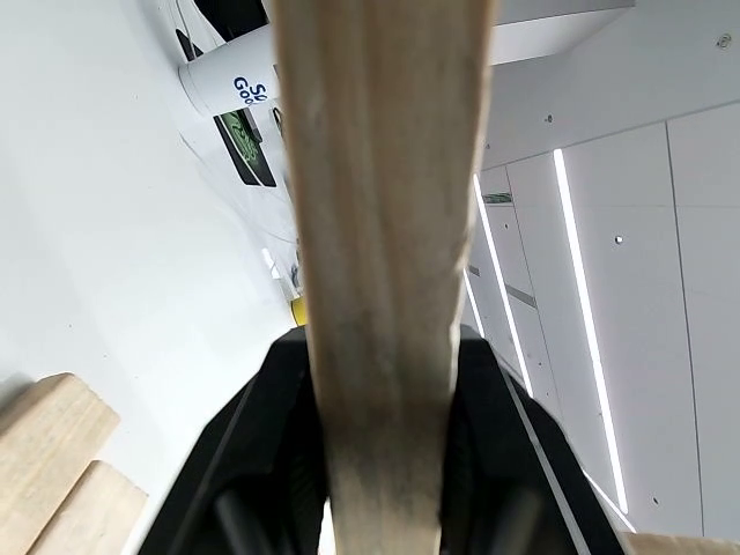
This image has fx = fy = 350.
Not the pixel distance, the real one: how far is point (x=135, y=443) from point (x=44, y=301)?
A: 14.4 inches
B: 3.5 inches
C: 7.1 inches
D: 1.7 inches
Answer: B
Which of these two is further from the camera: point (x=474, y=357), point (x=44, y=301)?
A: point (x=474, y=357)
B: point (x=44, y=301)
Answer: B
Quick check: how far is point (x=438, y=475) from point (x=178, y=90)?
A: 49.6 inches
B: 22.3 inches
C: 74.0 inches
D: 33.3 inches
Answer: B
